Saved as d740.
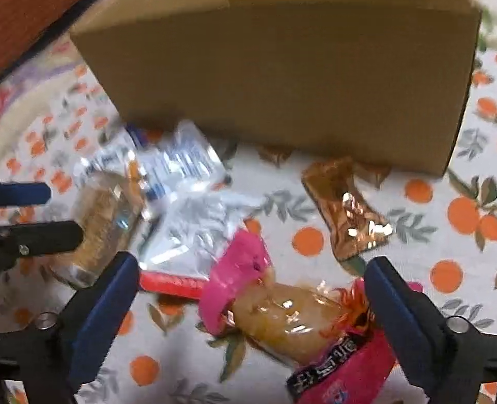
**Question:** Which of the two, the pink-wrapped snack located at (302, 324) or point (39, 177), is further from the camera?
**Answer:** point (39, 177)

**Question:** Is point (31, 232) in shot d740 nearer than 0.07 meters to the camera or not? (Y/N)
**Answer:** N

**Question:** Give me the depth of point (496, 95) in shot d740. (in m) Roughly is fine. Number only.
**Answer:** 0.21

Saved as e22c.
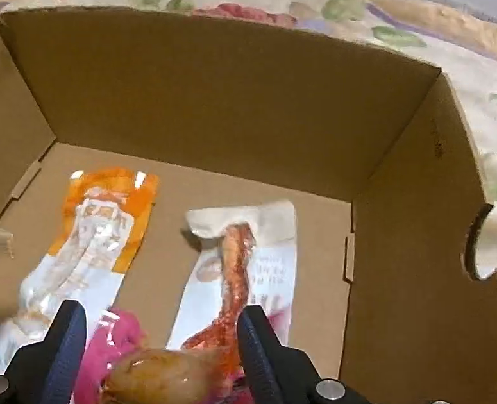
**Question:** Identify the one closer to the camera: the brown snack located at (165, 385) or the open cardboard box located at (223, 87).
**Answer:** brown snack

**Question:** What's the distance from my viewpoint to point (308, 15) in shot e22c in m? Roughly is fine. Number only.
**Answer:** 0.59

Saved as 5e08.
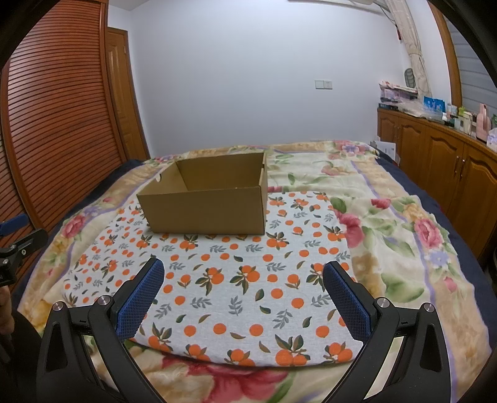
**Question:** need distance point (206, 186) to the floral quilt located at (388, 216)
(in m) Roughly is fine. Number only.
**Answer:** 0.59

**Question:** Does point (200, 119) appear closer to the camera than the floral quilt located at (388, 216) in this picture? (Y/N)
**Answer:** N

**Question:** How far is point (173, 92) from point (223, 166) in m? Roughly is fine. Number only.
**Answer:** 1.63

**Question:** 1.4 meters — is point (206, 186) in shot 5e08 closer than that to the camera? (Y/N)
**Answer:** Y

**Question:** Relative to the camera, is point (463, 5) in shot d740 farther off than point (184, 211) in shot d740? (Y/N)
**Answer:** N

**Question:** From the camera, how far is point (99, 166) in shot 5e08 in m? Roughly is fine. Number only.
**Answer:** 0.83

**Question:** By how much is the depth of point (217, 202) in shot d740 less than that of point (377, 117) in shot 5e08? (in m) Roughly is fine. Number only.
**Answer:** 1.25

